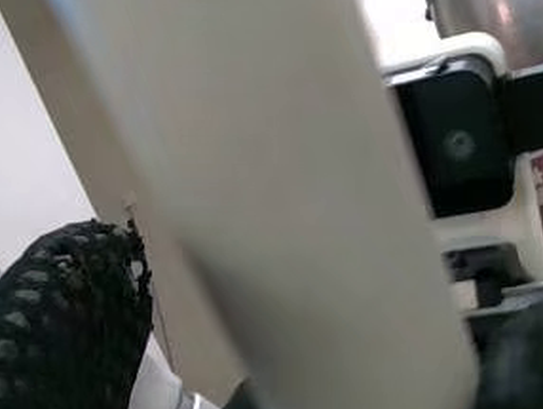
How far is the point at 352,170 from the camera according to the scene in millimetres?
106

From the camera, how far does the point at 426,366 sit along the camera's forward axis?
0.118m

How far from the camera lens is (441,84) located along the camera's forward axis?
0.647 ft

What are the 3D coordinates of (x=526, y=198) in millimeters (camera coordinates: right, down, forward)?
(69, -1, 204)

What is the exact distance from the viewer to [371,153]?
10.7 cm

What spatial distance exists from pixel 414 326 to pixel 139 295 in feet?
0.141

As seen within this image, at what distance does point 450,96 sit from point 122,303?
0.129m

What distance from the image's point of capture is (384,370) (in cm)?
11.7

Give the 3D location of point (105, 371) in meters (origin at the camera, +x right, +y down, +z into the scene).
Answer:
(-0.018, 0.018, 0.085)

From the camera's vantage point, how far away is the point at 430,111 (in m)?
0.200

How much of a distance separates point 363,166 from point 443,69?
0.104 meters

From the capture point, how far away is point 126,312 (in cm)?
9.2

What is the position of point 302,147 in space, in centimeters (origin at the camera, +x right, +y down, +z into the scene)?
(0.4, -0.8, 10.4)

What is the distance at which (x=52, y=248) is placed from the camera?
0.089 meters

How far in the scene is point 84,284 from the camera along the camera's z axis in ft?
0.280
